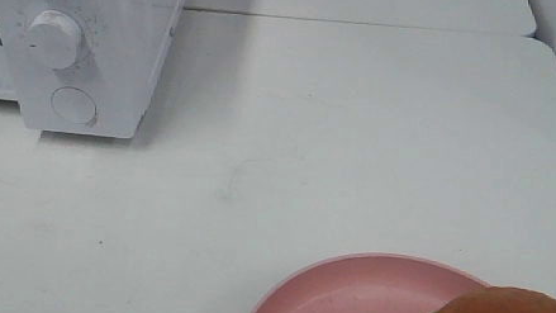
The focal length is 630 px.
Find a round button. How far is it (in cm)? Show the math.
Location: (52, 34)
Edges: (42, 63), (66, 15)
Size in pixels = √((66 − 42)² + (63 − 15)²) = 54 px
Physical size ≈ 4.0 cm
Distance from the camera = focal length × physical size ÷ size in pixels = 630 × 4.0 ÷ 54 = 46.7 cm
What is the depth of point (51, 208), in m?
0.49
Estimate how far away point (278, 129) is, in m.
0.56
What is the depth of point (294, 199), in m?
0.51
